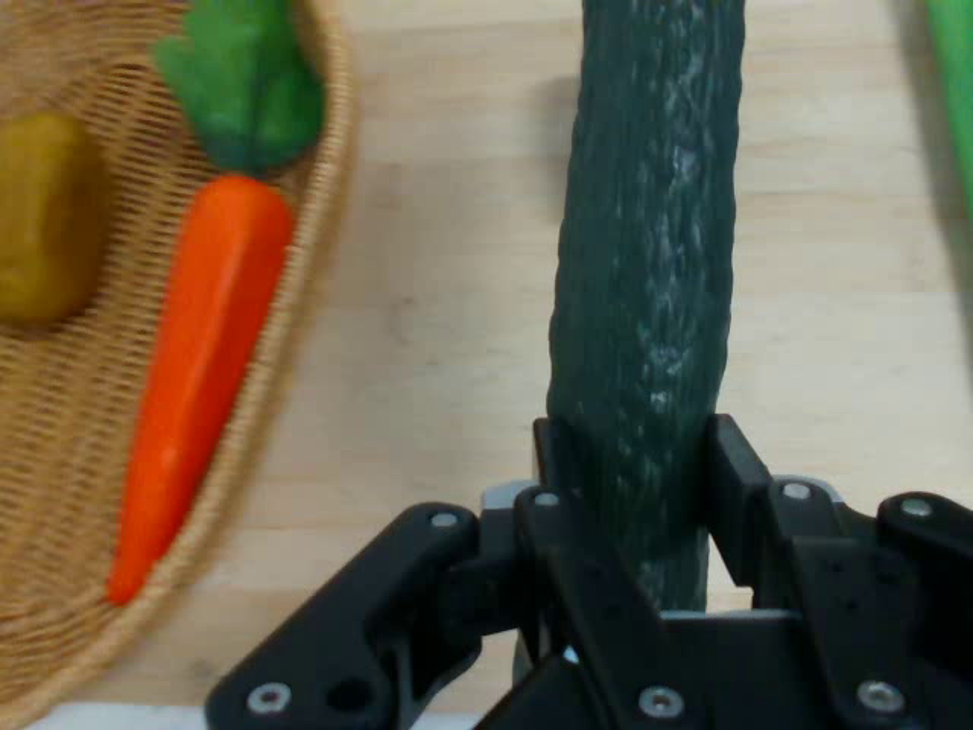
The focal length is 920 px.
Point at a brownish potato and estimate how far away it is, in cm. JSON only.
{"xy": [46, 215], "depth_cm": 37.9}
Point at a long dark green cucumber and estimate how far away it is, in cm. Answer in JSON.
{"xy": [654, 259], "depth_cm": 17.7}
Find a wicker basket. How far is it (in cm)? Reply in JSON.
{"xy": [63, 502], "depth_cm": 38.5}
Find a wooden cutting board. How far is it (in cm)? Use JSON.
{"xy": [441, 304], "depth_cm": 39.3}
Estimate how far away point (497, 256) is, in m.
0.396
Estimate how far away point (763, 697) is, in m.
0.103
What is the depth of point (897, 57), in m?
0.402
